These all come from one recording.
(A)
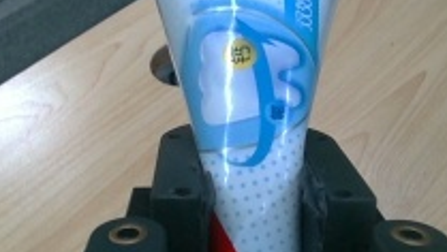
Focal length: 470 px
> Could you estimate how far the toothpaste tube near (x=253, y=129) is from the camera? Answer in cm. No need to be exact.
9
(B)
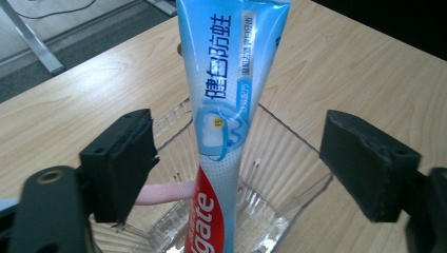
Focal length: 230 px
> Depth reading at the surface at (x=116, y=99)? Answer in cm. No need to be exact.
28
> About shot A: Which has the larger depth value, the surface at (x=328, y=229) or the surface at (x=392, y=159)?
surface at (x=392, y=159)
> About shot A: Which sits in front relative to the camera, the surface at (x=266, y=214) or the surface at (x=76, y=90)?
surface at (x=266, y=214)
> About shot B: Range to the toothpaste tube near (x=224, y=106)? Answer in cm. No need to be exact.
11
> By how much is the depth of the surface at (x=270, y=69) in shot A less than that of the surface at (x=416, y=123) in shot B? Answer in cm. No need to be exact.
18
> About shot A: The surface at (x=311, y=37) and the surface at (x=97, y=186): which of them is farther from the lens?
surface at (x=97, y=186)
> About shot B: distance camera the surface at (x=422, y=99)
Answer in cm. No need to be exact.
29
